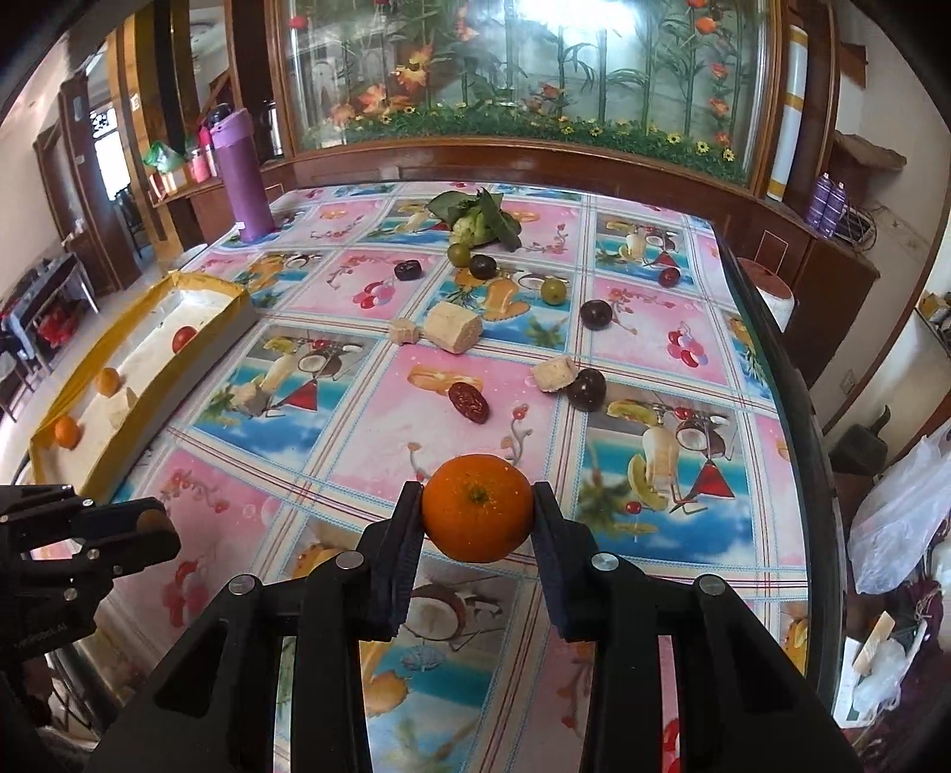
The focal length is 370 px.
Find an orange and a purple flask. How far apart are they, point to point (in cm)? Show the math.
Orange: pixel (476, 500), depth ≈ 10.1 cm
Purple flask: pixel (232, 138), depth ≈ 34.5 cm
Offset across the image ≈ 53.9 cm
Depth offset = 34.5 − 10.1 = 24.4 cm
Total distance = √(offset across the image² + depth offset²) = √(53.9² + 24.4²) = 59.2 cm
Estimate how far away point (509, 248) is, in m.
0.393
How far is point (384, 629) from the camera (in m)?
0.065
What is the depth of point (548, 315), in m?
0.309
